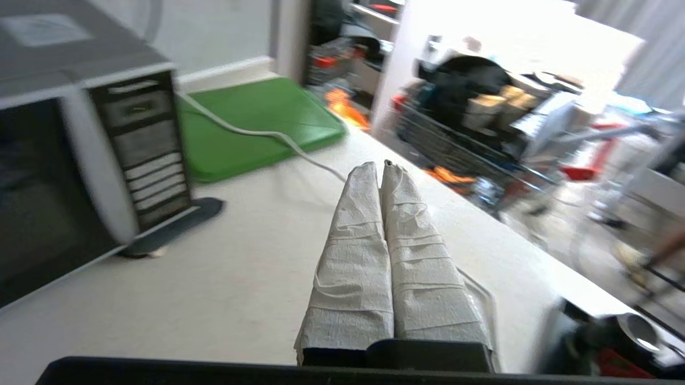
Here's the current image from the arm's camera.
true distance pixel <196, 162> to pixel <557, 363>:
0.711m
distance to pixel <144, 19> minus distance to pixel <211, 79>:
-0.191m
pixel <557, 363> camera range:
0.523m
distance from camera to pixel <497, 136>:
1.119m
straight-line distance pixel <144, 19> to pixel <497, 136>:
1.013m
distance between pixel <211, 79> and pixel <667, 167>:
2.241m
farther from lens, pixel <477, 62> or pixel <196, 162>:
pixel <477, 62>
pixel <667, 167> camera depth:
1.796m
